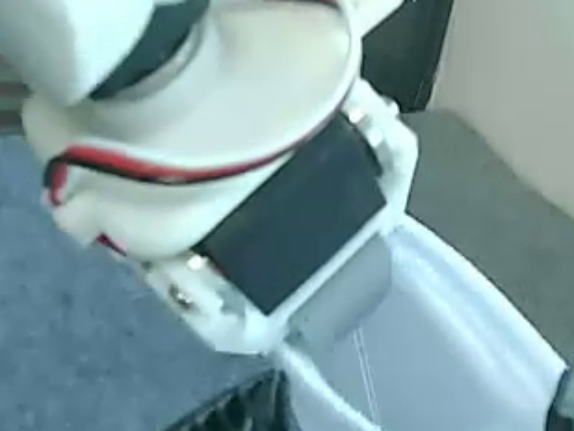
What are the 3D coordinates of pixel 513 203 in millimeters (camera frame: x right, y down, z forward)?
(182, -10, 661)

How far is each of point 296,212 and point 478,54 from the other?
0.67 metres

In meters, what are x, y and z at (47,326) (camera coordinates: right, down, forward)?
(-0.123, 0.057, 0.445)

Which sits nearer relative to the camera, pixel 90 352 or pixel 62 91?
pixel 62 91

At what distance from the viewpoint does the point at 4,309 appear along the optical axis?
0.45m

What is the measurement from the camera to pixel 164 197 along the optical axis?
0.12 meters

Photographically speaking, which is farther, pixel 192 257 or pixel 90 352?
pixel 90 352

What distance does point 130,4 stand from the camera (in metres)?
0.10

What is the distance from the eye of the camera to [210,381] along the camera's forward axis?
0.42 m

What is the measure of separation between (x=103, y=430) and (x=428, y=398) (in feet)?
0.75

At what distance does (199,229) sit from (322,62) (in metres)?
0.03

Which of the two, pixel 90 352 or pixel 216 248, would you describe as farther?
pixel 90 352

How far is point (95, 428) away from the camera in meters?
0.39

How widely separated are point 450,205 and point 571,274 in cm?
11.0

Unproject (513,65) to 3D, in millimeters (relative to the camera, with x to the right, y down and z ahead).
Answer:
(196, -130, 716)

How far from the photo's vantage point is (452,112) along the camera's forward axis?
0.82 m

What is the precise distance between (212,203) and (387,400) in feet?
0.33

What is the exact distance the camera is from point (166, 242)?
120mm

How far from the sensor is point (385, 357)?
199 mm

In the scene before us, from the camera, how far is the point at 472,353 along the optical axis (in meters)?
0.18
